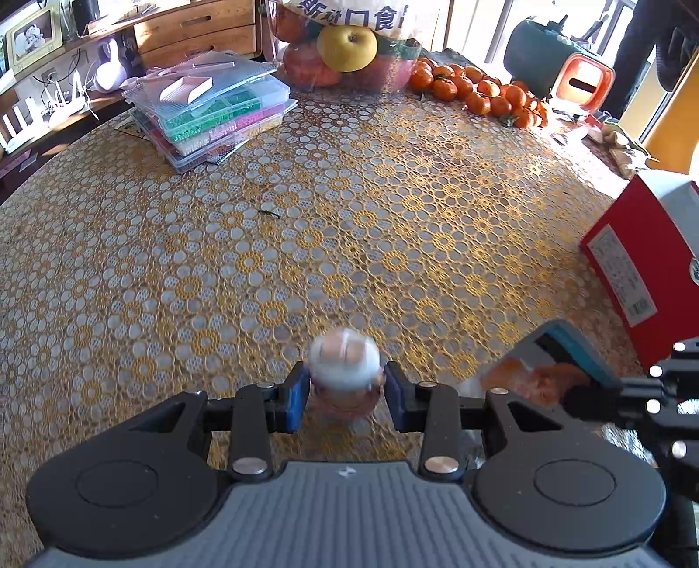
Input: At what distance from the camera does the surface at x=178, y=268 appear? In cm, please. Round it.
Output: 22 cm
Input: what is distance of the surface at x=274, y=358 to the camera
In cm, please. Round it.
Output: 20 cm
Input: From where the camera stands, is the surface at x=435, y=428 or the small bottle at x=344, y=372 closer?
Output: The surface at x=435, y=428
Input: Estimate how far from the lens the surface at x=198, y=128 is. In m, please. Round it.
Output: 0.25 m
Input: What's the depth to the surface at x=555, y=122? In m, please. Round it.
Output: 0.43 m
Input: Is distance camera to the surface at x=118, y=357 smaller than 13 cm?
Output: No
